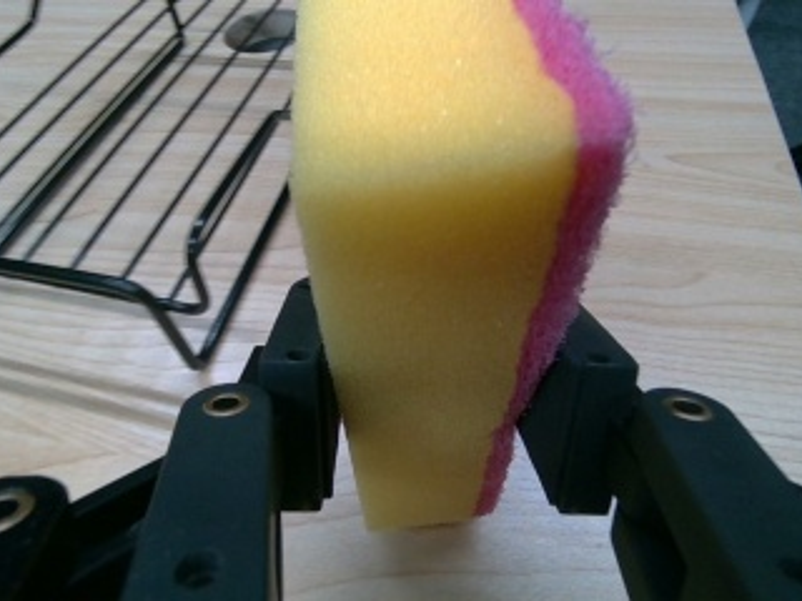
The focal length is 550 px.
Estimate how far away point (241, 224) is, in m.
0.216
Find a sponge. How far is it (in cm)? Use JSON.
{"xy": [464, 116], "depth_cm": 4.2}
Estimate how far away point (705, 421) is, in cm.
6.8
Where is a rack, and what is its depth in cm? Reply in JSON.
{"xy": [66, 209], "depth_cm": 23.1}
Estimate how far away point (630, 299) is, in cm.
18.0
